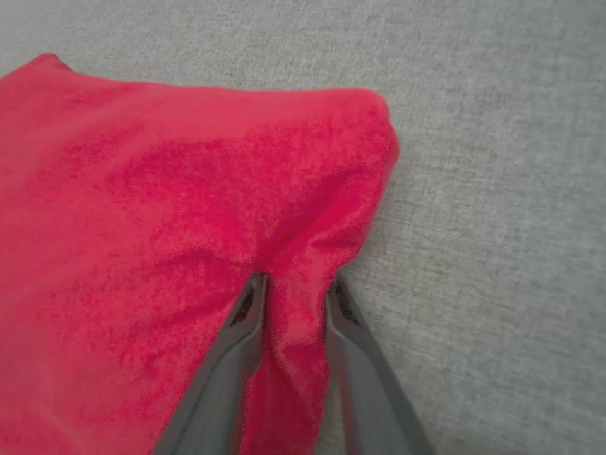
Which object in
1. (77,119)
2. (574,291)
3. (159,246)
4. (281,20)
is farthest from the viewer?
(281,20)

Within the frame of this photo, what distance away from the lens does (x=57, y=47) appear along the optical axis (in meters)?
0.213

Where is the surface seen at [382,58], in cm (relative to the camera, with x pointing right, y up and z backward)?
(2.9, 6.1, -11.9)

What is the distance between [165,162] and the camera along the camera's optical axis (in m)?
0.103

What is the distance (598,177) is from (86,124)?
6.48 inches

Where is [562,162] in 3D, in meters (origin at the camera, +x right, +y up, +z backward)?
(0.071, 0.018, -0.088)

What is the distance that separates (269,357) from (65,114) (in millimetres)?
129

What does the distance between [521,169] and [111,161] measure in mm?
132

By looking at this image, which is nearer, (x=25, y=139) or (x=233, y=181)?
(x=233, y=181)

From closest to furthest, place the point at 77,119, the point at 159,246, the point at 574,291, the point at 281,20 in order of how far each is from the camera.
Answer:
the point at 574,291, the point at 159,246, the point at 77,119, the point at 281,20

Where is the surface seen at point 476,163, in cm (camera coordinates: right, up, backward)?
(5.1, 1.9, -9.5)

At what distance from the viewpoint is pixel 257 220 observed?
0.095m

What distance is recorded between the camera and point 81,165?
113mm

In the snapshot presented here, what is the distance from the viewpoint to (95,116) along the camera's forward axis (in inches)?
4.63

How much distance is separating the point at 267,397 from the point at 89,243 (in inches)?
3.23

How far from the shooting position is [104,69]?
7.00 inches

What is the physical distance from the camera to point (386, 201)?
0.324 feet

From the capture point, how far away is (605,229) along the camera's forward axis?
8.0 centimetres

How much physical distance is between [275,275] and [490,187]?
0.067m

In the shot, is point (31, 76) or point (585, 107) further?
point (31, 76)

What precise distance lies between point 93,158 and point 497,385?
14.7 cm

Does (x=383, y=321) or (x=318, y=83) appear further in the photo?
(x=318, y=83)

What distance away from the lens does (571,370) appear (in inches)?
2.86
